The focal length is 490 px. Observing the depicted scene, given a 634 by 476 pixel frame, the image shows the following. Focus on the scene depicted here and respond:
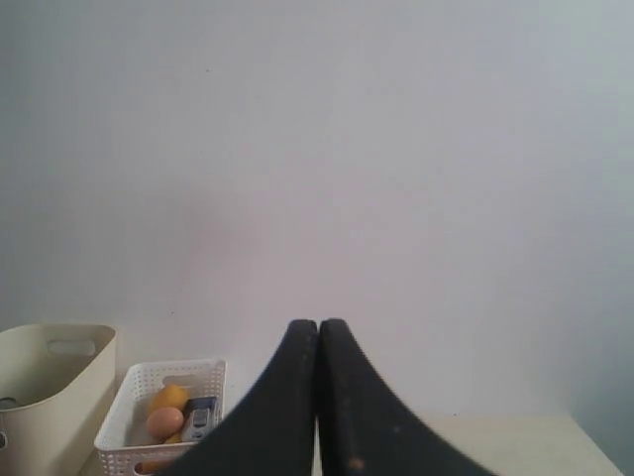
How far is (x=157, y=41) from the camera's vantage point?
682 mm

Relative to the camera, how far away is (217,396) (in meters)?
0.769

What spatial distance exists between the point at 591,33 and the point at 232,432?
2.513ft

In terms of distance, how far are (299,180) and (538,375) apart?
480 millimetres

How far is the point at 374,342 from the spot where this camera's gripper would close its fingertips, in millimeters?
674

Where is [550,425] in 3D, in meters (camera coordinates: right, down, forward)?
(0.365, 0.321, 0.765)

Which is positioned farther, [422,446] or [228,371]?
[228,371]

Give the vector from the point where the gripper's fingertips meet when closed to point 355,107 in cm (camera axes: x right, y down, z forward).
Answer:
(5.6, -19.2, 57.4)

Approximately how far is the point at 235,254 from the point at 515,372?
47.4 cm

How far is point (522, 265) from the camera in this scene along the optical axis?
2.413ft

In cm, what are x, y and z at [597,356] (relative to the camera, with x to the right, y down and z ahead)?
(43.7, 21.3, 76.1)

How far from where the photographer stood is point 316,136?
2.310 ft

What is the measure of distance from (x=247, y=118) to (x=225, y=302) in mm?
284

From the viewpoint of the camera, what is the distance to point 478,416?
78.7cm

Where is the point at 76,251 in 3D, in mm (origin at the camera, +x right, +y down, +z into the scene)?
(-362, 50, 749)

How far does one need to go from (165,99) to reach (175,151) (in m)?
0.073

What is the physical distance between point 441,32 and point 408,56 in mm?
53

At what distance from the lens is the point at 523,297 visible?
745 mm

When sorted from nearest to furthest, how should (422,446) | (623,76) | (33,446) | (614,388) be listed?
(422,446), (33,446), (623,76), (614,388)

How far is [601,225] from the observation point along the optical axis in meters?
0.721

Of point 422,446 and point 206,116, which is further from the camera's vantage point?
point 206,116

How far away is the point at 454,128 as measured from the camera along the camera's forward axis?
69.7 centimetres

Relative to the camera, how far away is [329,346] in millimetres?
100

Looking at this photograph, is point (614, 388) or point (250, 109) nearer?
point (250, 109)

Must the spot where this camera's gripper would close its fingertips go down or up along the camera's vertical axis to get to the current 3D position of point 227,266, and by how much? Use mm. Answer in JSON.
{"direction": "down", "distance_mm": 39}

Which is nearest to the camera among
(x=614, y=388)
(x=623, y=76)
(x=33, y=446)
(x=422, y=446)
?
(x=422, y=446)

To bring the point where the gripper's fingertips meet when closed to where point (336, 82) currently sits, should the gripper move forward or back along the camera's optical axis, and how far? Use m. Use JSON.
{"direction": "forward", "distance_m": 0.567}
